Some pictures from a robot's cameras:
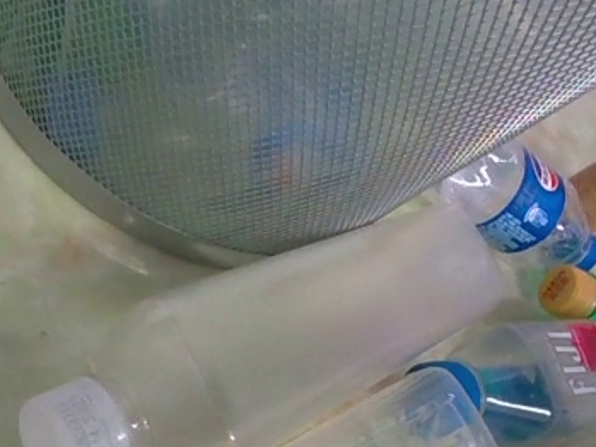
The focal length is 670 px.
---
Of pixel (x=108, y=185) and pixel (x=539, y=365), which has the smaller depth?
Pixel (x=108, y=185).
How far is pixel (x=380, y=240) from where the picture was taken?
10.5 in.
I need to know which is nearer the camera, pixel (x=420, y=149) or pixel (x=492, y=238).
Pixel (x=420, y=149).
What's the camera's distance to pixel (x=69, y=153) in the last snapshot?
9.7 in.
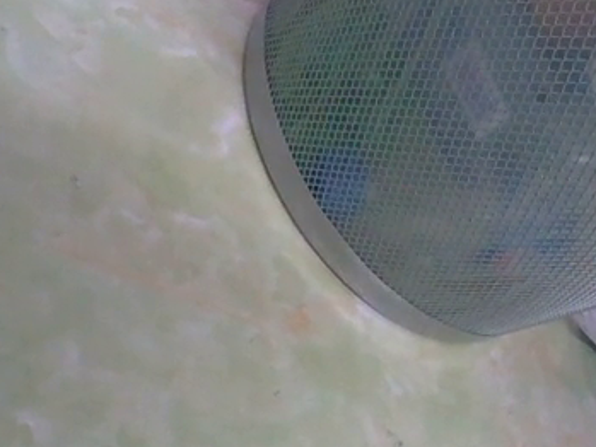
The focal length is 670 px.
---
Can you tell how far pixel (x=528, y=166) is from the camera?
8.2 in.
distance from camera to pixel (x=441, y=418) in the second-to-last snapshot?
9.0 in.
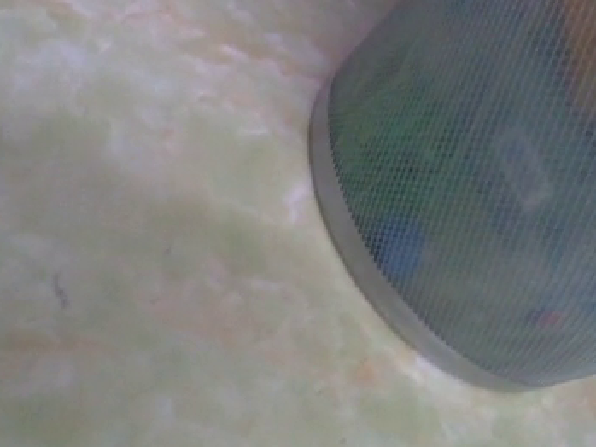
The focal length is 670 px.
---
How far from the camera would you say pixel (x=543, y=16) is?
8.4 in.
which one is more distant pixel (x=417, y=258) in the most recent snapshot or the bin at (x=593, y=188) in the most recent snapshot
Pixel (x=417, y=258) in the most recent snapshot.
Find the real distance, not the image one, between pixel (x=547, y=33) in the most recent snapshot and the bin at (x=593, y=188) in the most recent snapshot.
2.1 in.
